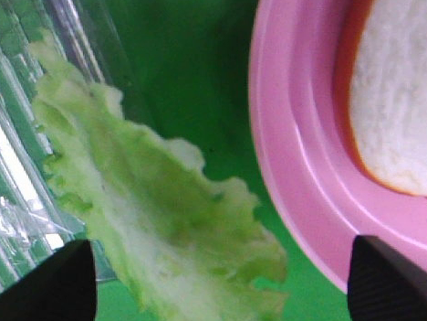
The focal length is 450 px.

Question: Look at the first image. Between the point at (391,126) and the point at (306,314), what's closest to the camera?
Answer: The point at (391,126)

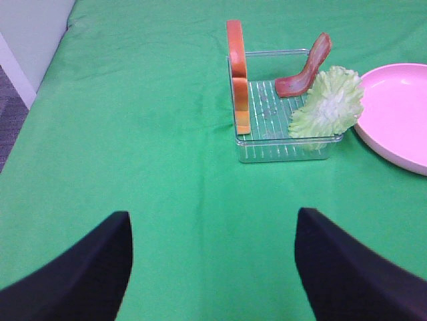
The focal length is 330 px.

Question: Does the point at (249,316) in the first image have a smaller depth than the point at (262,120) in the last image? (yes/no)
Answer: Yes

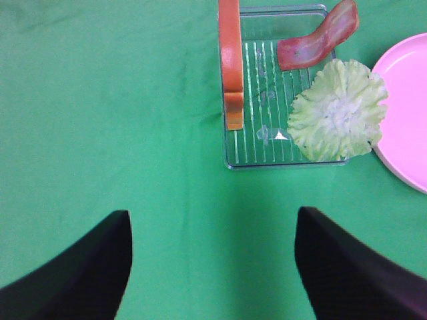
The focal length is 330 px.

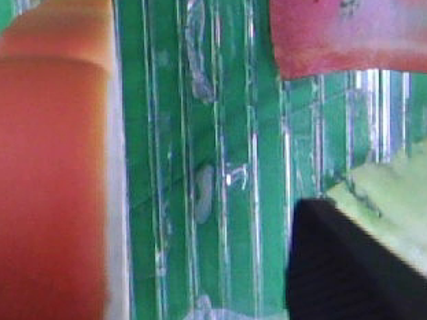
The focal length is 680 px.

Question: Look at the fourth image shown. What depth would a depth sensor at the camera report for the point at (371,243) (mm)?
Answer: 107 millimeters

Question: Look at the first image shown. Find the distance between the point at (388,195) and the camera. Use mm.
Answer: 170 millimeters

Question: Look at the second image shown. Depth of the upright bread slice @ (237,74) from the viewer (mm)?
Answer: 403 millimeters

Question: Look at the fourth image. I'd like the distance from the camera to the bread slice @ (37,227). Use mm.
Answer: 89 millimeters

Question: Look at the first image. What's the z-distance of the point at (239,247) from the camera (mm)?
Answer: 113 millimeters

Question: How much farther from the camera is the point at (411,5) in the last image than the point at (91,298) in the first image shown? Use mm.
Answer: 100 millimeters

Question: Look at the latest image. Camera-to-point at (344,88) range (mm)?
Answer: 232 millimeters

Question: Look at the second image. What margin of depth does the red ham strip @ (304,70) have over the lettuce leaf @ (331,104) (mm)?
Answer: 90 millimeters

